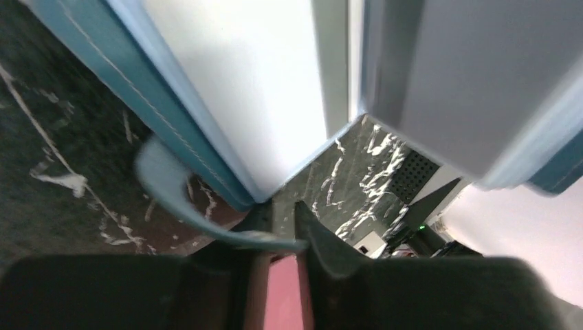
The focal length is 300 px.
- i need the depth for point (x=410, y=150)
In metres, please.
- 0.242 m, roughly.
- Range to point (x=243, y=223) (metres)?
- It's roughly 0.106 m from the lens.
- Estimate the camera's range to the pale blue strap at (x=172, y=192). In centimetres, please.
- About 9.7 cm from the camera.
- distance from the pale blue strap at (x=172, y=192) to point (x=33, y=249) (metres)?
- Approximately 0.040 m.
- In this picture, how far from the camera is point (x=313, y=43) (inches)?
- Somewhere near 3.5 in.
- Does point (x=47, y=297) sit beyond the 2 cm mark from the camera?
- yes
